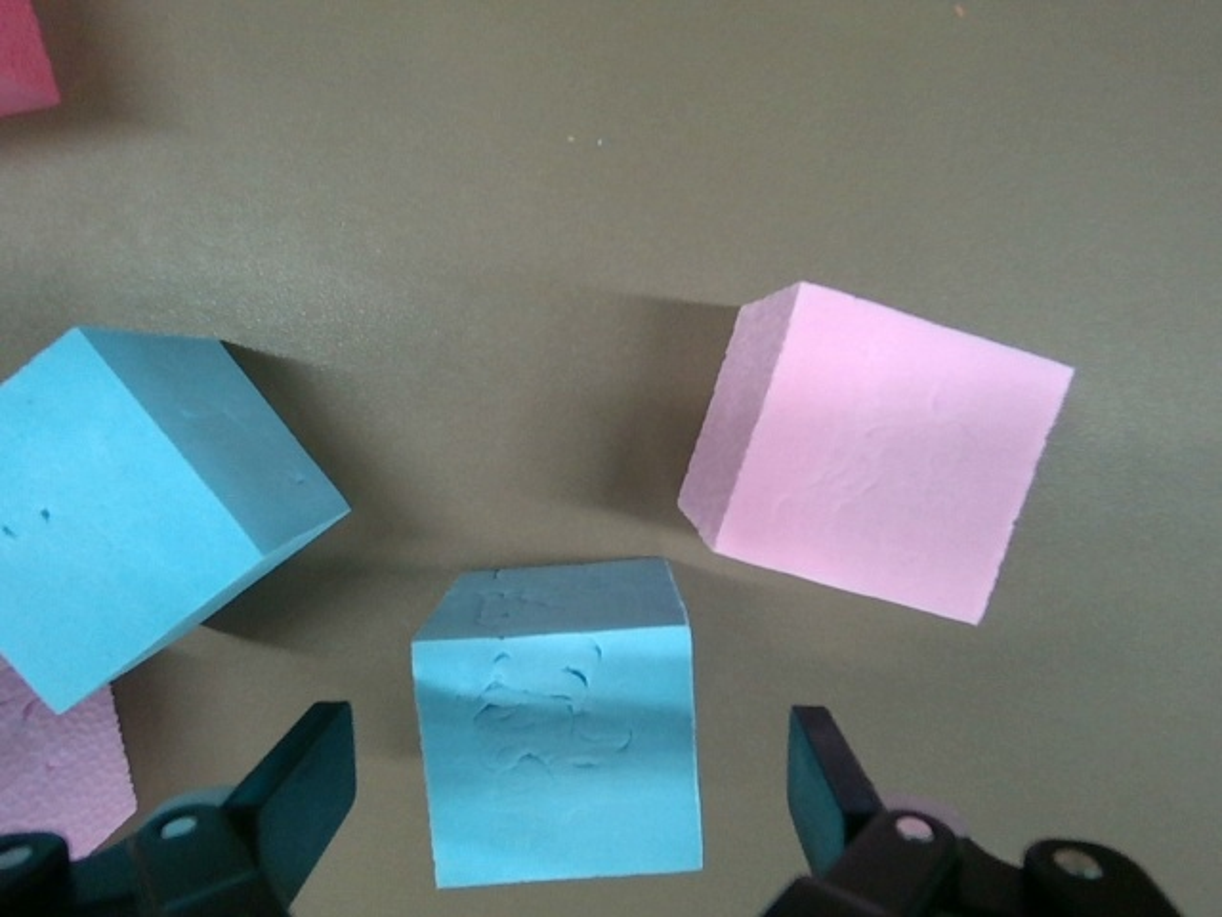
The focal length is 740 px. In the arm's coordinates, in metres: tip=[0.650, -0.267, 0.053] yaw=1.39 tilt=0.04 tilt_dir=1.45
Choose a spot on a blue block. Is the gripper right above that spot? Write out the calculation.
Blue block: pixel (558, 717)
Spot straight below the gripper: (570, 746)
Offset right in the image ≈ -0.002 m
Offset up in the image ≈ 0.008 m
Image right, in the arm's axes = (cos(yaw), sin(yaw)) = (cos(1.39), sin(1.39)) = (0.180, 0.984)
Image up, in the arm's axes = (-sin(yaw), cos(yaw)) = (-0.984, 0.180)
Move = offset right × image right + offset up × image up = -0.002 × (0.180, 0.984) + 0.008 × (-0.984, 0.180) = (-0.008, -0.001) m
Target = tip + move = (0.650, -0.267) + (-0.008, -0.001) = (0.642, -0.268) m
Distance to move = √((-0.008)² + (-0.001)²) = 0.008 m
Lined up (within 0.02 m)? 0.008 < 0.02, so yes
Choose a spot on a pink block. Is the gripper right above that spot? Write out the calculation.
Pink block: pixel (879, 449)
Spot straight below the gripper: (570, 746)
Offset right in the image ≈ 0.067 m
Offset up in the image ≈ 0.064 m
Image right, in the arm's axes = (cos(yaw), sin(yaw)) = (cos(1.39), sin(1.39)) = (0.180, 0.984)
Image up, in the arm's axes = (-sin(yaw), cos(yaw)) = (-0.984, 0.180)
Move = offset right × image right + offset up × image up = 0.067 × (0.180, 0.984) + 0.064 × (-0.984, 0.180) = (-0.051, 0.077) m
Target = tip + move = (0.650, -0.267) + (-0.051, 0.077) = (0.599, -0.190) m
Distance to move = √((-0.051)² + 0.077²) = 0.092 m
Lined up (within 0.02 m)? 0.092 ≥ 0.02, so no
